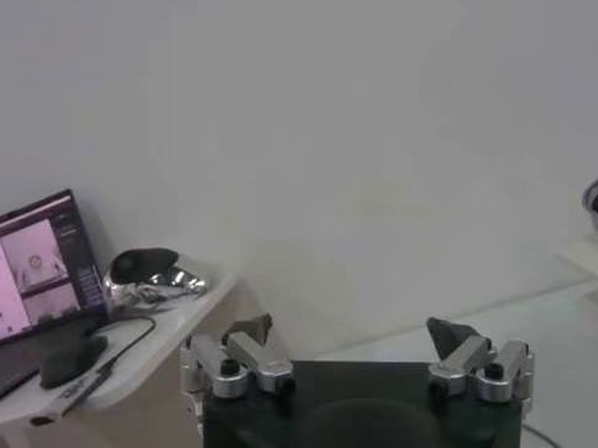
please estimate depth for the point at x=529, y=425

42.1 cm

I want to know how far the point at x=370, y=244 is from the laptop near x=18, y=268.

70.7 cm

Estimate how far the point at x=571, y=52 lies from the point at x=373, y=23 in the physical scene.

30.3 cm

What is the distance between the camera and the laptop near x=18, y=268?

85.3 cm

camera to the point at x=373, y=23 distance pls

61.9 cm

